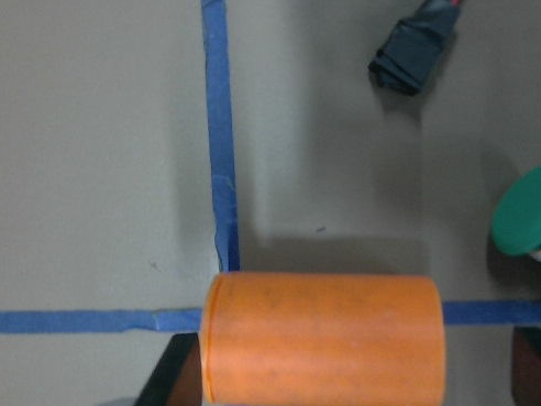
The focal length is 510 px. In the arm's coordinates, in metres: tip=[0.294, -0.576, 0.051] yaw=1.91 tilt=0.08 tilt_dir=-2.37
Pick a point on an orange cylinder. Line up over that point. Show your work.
Orange cylinder: pixel (323, 340)
Spot straight below the gripper: (351, 342)
Error right in the image ≈ -0.009 m
Error up in the image ≈ 0.001 m
Image right, in the arm's axes = (cos(yaw), sin(yaw)) = (cos(1.91), sin(1.91)) = (-0.333, 0.943)
Image up, in the arm's axes = (-sin(yaw), cos(yaw)) = (-0.943, -0.333)
Move = error right × image right + error up × image up = -0.009 × (-0.333, 0.943) + 0.001 × (-0.943, -0.333) = (0.002, -0.009) m
New position = tip + move = (0.294, -0.576) + (0.002, -0.009) = (0.296, -0.585) m
Distance to move = √(0.002² + (-0.009)²) = 0.009 m
Lined up before moving (within 0.02 m)? 0.009 < 0.02, so yes
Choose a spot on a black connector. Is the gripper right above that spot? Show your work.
Black connector: pixel (413, 58)
Spot straight below the gripper: (351, 342)
Error right in the image ≈ 0.025 m
Error up in the image ≈ 0.093 m
Image right, in the arm's axes = (cos(yaw), sin(yaw)) = (cos(1.91), sin(1.91)) = (-0.333, 0.943)
Image up, in the arm's axes = (-sin(yaw), cos(yaw)) = (-0.943, -0.333)
Move = error right × image right + error up × image up = 0.025 × (-0.333, 0.943) + 0.093 × (-0.943, -0.333) = (-0.096, -0.007) m
New position = tip + move = (0.294, -0.576) + (-0.096, -0.007) = (0.198, -0.583) m
Distance to move = √((-0.096)² + (-0.007)²) = 0.096 m
Lined up (within 0.02 m)? 0.096 ≥ 0.02, so no
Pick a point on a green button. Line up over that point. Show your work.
Green button: pixel (540, 214)
Spot straight below the gripper: (351, 342)
Error right in the image ≈ 0.065 m
Error up in the image ≈ 0.037 m
Image right, in the arm's axes = (cos(yaw), sin(yaw)) = (cos(1.91), sin(1.91)) = (-0.333, 0.943)
Image up, in the arm's axes = (-sin(yaw), cos(yaw)) = (-0.943, -0.333)
Move = error right × image right + error up × image up = 0.065 × (-0.333, 0.943) + 0.037 × (-0.943, -0.333) = (-0.057, 0.049) m
New position = tip + move = (0.294, -0.576) + (-0.057, 0.049) = (0.237, -0.527) m
Distance to move = √((-0.057)² + 0.049²) = 0.075 m
Lined up before moving (within 0.02 m)? 0.075 ≥ 0.02, so no
